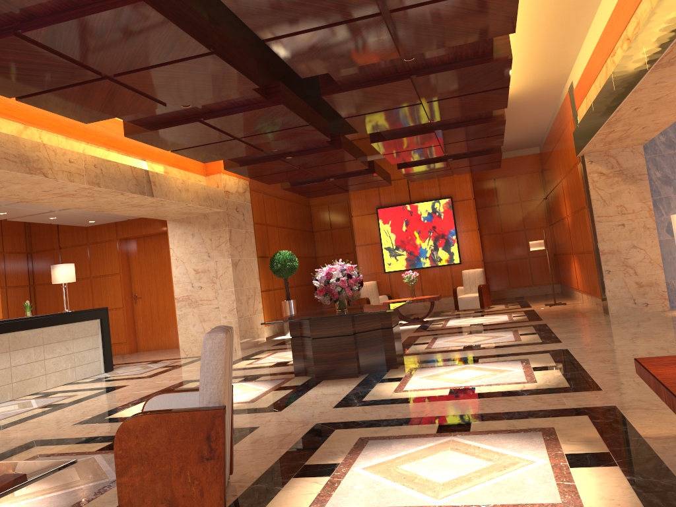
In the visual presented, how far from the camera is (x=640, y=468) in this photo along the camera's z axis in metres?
3.03

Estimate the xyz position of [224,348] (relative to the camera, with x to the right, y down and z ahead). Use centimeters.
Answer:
(-61, 64, 315)

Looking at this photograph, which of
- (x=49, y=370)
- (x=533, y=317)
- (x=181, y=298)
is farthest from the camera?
(x=181, y=298)

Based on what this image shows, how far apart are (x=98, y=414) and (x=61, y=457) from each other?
5.63 feet

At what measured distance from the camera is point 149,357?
1217 centimetres

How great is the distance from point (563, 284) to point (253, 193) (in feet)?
27.1

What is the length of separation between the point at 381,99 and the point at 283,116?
126 centimetres

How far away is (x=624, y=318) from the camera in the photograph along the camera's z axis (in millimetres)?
9078

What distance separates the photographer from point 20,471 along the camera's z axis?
2590 millimetres

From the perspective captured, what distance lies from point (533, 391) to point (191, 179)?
787 centimetres

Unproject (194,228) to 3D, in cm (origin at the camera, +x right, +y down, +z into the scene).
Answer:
(-286, -4, 1166)

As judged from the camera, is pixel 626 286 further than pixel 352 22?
Yes

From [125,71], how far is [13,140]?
1947 mm

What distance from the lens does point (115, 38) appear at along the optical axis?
4.69 metres

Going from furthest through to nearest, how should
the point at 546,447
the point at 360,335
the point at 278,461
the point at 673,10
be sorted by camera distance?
the point at 360,335 → the point at 673,10 → the point at 278,461 → the point at 546,447

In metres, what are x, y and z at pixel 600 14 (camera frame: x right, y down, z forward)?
(3.34, -2.75, 7.44)

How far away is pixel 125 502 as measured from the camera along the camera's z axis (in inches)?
115

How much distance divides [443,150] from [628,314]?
14.0 ft

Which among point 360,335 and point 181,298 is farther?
point 181,298

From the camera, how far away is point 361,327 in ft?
22.8

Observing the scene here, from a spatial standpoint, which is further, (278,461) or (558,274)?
(558,274)

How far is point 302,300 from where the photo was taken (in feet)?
53.5

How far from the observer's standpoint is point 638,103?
6741 mm
